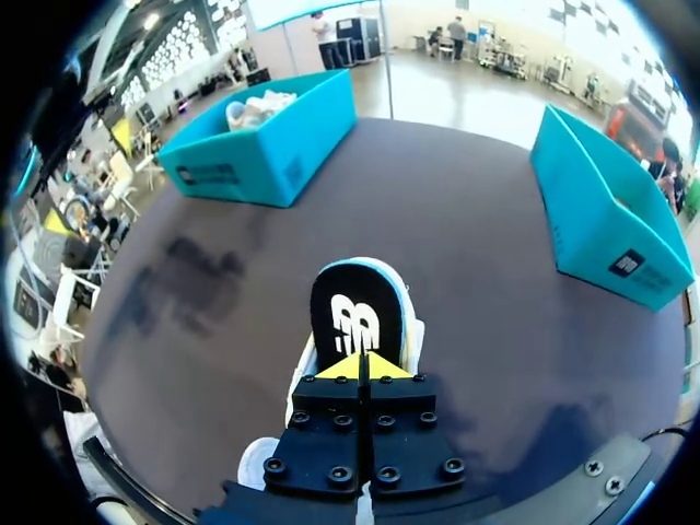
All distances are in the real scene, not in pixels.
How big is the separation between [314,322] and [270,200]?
26.3cm

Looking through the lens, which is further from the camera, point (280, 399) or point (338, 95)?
point (338, 95)

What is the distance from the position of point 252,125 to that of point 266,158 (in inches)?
9.70

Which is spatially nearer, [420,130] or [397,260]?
[397,260]

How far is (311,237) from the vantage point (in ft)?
0.990

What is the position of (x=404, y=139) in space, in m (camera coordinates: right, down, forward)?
(0.078, -0.261, 0.407)

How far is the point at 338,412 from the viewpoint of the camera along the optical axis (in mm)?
68

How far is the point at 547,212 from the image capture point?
287 millimetres

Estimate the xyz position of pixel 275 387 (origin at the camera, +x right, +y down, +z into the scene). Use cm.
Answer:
(-9.6, 12.7, 20.9)

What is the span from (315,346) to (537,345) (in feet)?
0.790

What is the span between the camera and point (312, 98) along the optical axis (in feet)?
0.927

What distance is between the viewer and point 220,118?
426 millimetres

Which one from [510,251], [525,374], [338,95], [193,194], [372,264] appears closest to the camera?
[372,264]

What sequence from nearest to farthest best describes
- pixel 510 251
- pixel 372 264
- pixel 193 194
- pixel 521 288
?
pixel 372 264 < pixel 521 288 < pixel 510 251 < pixel 193 194

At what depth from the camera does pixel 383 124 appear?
45.0cm

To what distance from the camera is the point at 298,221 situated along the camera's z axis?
0.319 metres

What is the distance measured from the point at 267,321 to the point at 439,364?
7.71 inches

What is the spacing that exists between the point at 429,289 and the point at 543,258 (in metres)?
0.181

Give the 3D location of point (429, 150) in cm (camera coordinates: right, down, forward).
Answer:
(12.1, -22.4, 38.2)

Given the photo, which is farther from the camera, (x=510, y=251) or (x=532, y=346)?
(x=510, y=251)

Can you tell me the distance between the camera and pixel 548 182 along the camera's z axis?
28.3 centimetres

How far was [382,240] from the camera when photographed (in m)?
0.289

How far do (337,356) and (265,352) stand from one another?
12.8cm
